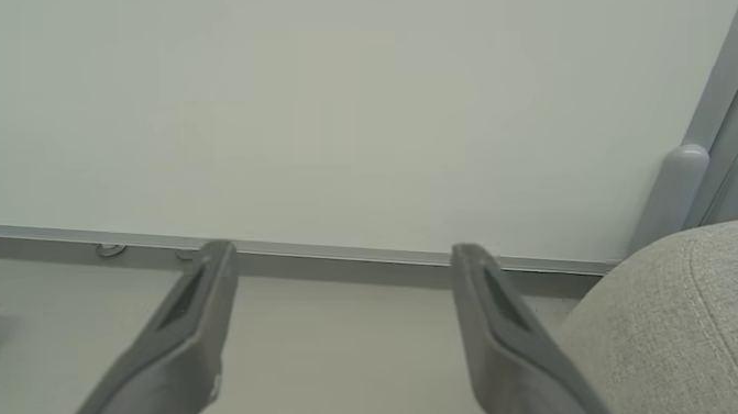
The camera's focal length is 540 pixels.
foreground pick, the spot at (x=612, y=75) vs the spot at (x=75, y=223): spot at (x=612, y=75)
farther object (the spot at (x=576, y=20) | the spot at (x=586, y=183)): spot at (x=586, y=183)
depth to the white panel wall at (x=281, y=41) (m): 0.492
proximity winner the spot at (x=179, y=315) vs the spot at (x=594, y=301): spot at (x=179, y=315)
the spot at (x=274, y=295) depth from viewpoint (m): 0.681
